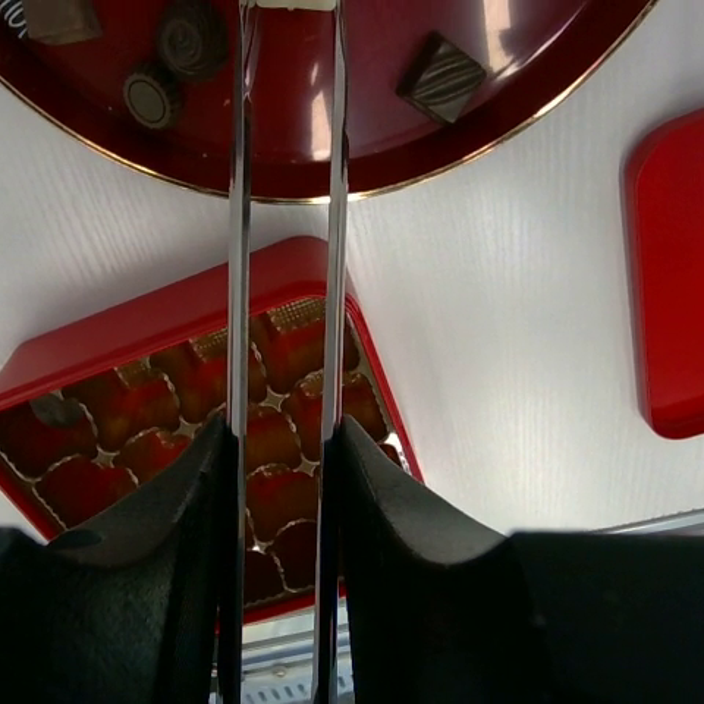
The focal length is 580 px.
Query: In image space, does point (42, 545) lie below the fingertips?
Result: Yes
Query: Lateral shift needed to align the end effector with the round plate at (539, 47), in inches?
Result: 4.0 inches right
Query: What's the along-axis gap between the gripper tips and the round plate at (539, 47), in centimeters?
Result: About 15.8 centimeters
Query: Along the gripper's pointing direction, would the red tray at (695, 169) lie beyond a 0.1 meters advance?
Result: Yes
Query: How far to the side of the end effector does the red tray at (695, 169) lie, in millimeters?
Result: 186 millimeters right
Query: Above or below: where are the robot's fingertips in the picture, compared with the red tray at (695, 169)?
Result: Below
